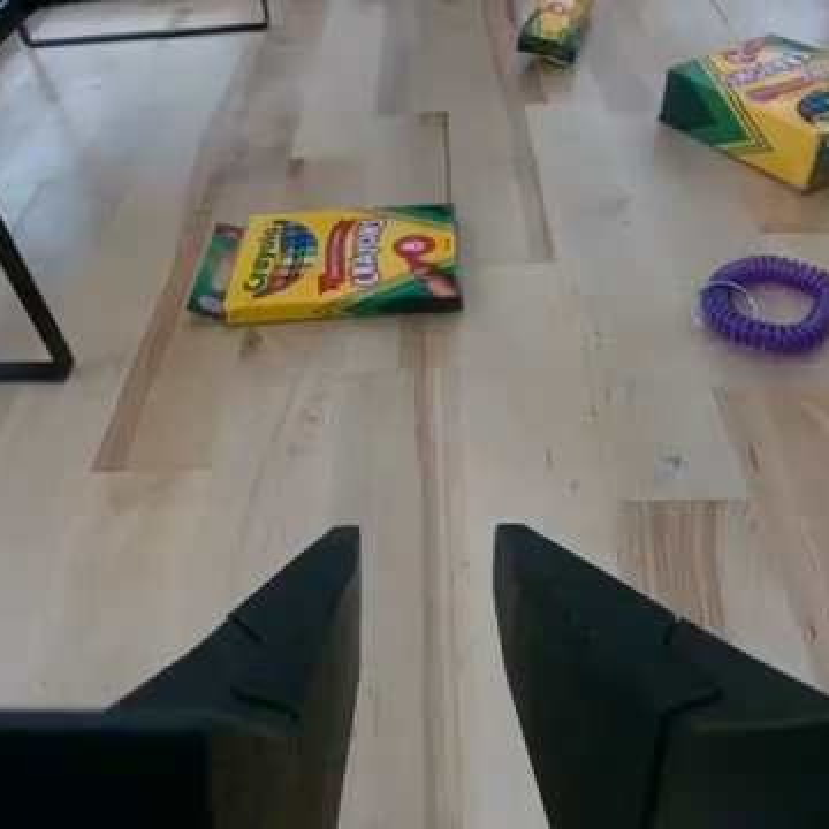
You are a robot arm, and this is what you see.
To bring the tool in line with the yellow-and-green Crayola crayon box at (330,263), nudge it left.
Seen from the camera, the yellow-and-green Crayola crayon box at (330,263) lies at a depth of 0.32 m.
